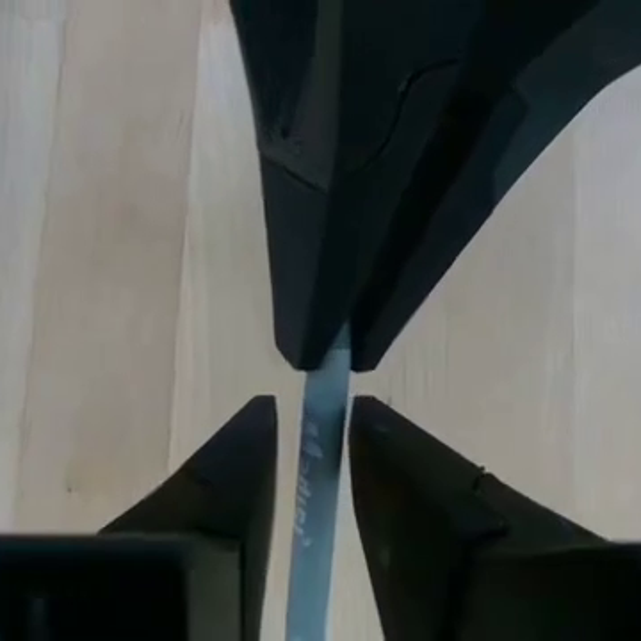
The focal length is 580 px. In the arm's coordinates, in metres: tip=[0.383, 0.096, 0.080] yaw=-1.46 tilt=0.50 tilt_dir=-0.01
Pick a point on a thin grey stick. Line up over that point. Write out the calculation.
Thin grey stick: at (316, 481)
Spot straight below the gripper: (316, 426)
Offset right in the picture ≈ -0.001 m
Offset up in the picture ≈ -0.009 m
Picture right, in the arm's axes = (cos(yaw), sin(yaw)) = (cos(-1.46), sin(-1.46)) = (0.111, -0.994)
Picture up, in the arm's axes = (-sin(yaw), cos(yaw)) = (0.994, 0.111)
Move = offset right × picture right + offset up × picture up = -0.001 × (0.111, -0.994) + (-0.009) × (0.994, 0.111) = (-0.009, 0.000) m
Goal = tip + move = (0.383, 0.096) + (-0.009, 0.000) = (0.374, 0.096) m
Distance to move = √((-0.009)² + 0.000²) = 0.009 m
Lined up to begin with (within 0.02 m)? 0.009 < 0.02, so yes
